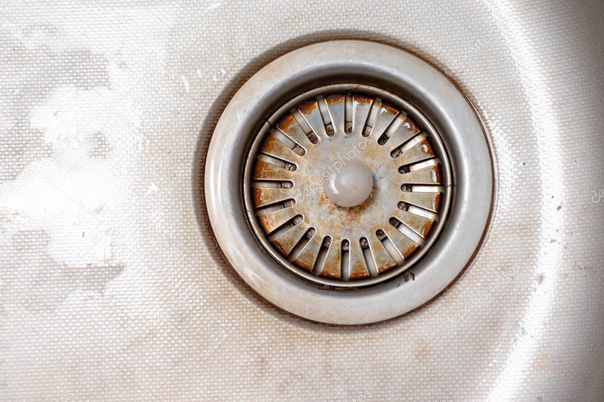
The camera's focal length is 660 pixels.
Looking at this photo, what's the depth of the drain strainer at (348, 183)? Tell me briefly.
24.4cm.
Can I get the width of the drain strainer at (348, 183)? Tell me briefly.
About 11.3cm across.
